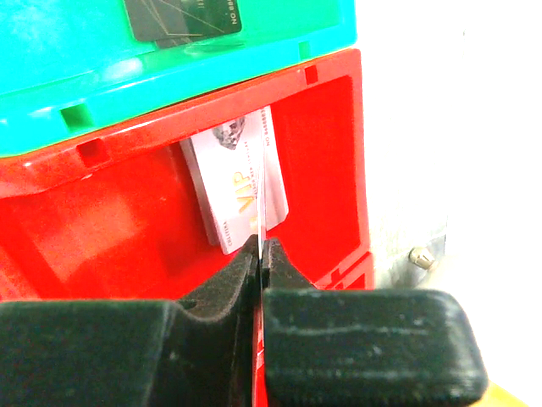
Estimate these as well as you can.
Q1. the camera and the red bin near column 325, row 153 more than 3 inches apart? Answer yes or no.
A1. Yes

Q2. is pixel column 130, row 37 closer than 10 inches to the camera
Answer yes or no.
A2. Yes

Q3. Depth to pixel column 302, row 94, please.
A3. 7.1 inches from the camera.

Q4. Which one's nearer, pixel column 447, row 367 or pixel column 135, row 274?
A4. Pixel column 447, row 367, I think.

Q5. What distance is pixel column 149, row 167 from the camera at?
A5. That's 7.1 inches.

